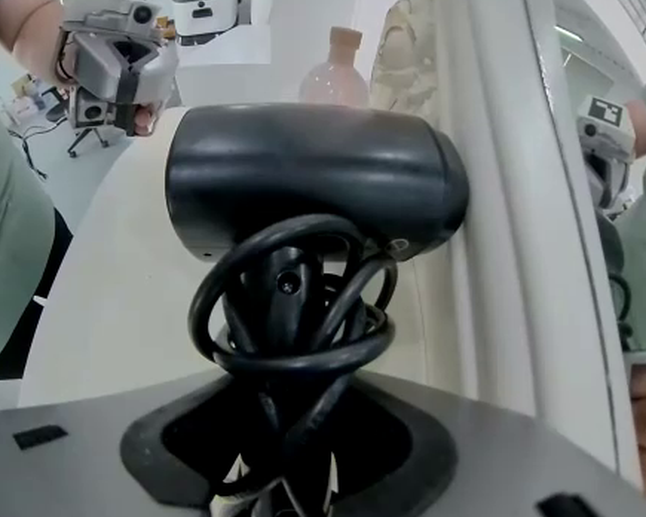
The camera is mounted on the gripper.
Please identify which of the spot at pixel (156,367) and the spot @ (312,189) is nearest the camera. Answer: spot @ (312,189)
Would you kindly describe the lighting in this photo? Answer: Bright indoor lighting, slightly washed out.
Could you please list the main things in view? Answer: In view are a black hair dryer with its cord, a pinkish bottle with a tan cap, a pale table, a mirror, a hand-held gripper device, part of a person and the grey gripper in the foreground.
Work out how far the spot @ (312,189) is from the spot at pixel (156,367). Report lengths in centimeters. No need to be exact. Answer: 22
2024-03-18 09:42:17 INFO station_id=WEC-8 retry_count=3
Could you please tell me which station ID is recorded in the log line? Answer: The station ID recorded in the log line is WEC-8.
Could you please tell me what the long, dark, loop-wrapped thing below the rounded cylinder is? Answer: It appears to be a black power cord wound around the handle of what looks like a hair dryer.
